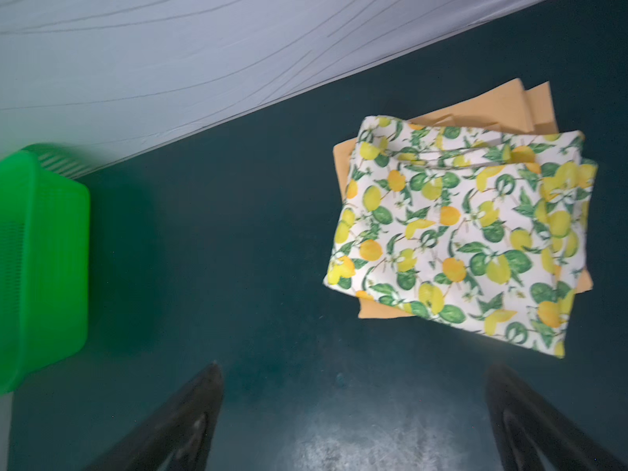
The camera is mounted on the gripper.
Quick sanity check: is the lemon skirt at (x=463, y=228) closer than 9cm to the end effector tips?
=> no
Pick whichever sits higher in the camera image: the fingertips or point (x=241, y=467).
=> the fingertips
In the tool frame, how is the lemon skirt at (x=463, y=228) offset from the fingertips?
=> 11.8cm to the right / 3.5cm down / 18.1cm forward
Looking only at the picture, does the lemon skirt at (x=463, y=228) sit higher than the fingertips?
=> yes
